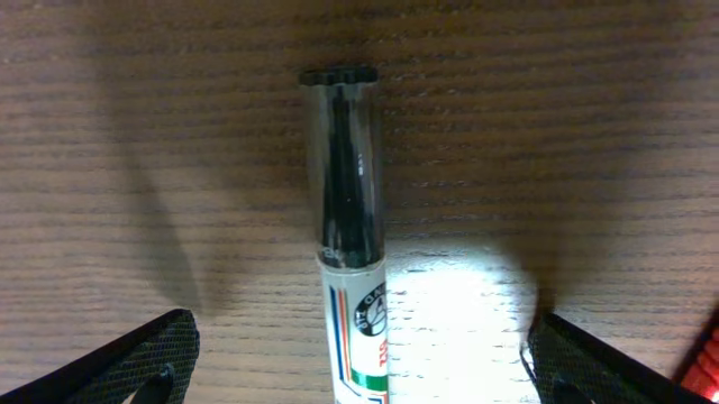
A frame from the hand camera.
**Current distance from fingertips to the white marker at [338, 89] in cm?**
6.2

